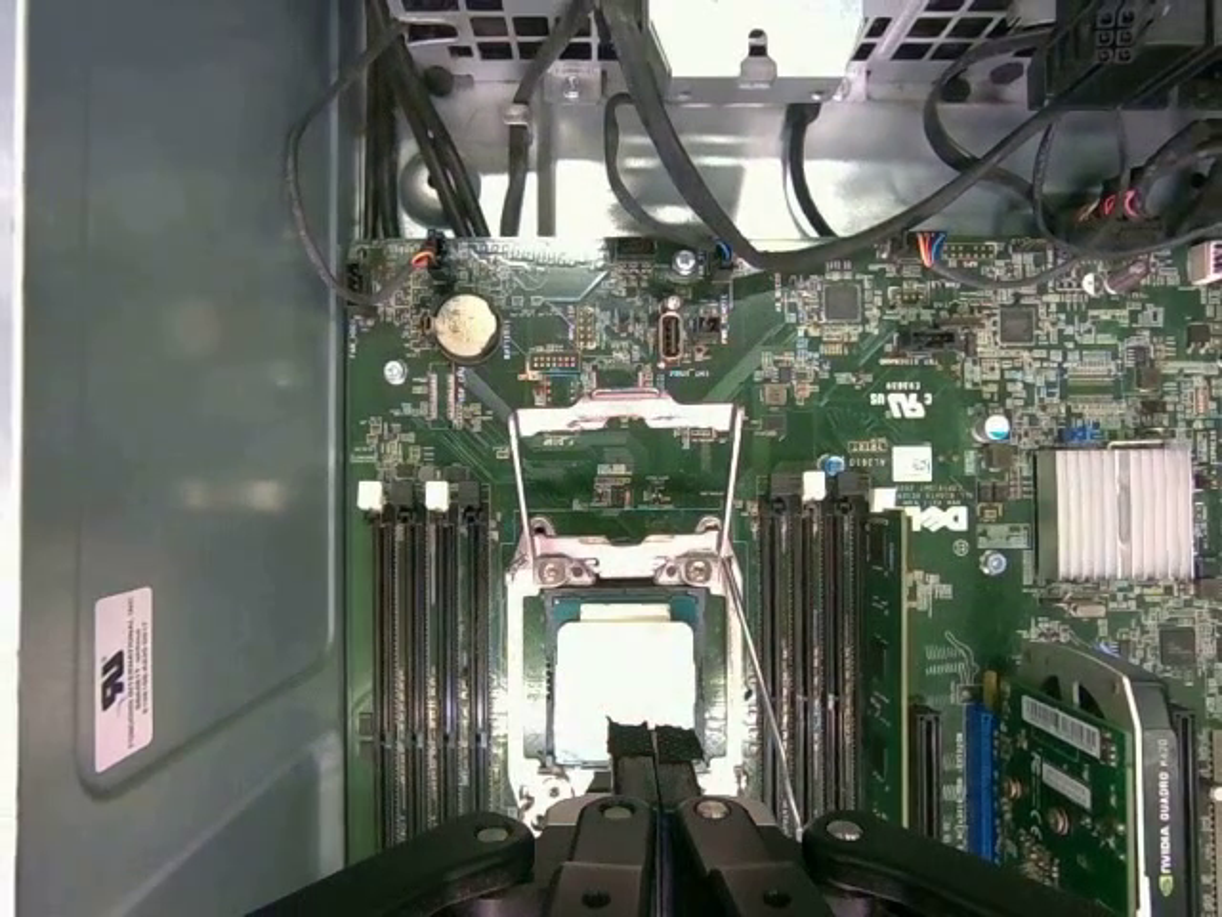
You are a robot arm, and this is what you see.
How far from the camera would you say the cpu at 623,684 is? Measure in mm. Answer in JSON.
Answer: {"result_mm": 238}
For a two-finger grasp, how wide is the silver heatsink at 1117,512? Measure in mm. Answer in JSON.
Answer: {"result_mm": 51}
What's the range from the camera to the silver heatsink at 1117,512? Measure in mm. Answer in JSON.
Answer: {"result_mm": 241}
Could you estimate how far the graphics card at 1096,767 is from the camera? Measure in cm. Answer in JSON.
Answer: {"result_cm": 18.6}
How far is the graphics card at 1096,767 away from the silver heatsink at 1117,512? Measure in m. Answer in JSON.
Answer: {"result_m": 0.091}
